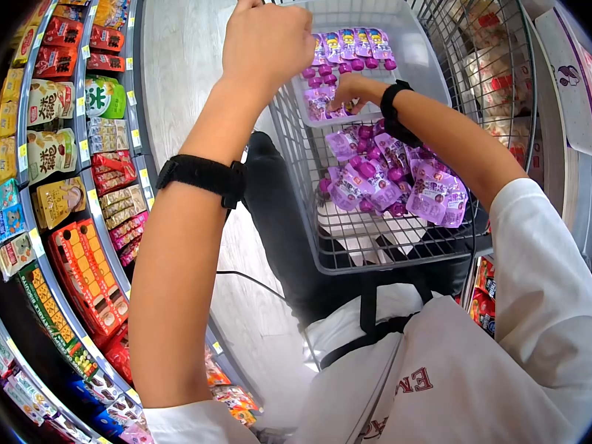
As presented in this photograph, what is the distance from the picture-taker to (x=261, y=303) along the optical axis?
4.149 feet

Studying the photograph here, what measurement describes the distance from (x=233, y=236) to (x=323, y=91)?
0.83m

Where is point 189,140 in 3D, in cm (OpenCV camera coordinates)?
(-8.2, -6.3, 15.4)

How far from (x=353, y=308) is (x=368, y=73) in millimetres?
558

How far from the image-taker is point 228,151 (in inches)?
5.94

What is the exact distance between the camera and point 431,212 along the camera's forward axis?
359mm

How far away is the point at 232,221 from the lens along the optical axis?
1072 millimetres

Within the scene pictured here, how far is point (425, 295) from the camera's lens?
0.41m

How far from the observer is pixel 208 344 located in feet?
3.91

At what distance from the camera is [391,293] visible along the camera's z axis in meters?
0.42

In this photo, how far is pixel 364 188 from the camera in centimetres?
44.2

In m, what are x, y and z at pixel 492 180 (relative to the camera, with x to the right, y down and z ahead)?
(0.194, -0.044, 0.160)

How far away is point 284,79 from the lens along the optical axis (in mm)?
178

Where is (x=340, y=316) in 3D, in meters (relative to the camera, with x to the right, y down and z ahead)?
(0.089, 0.189, 0.423)
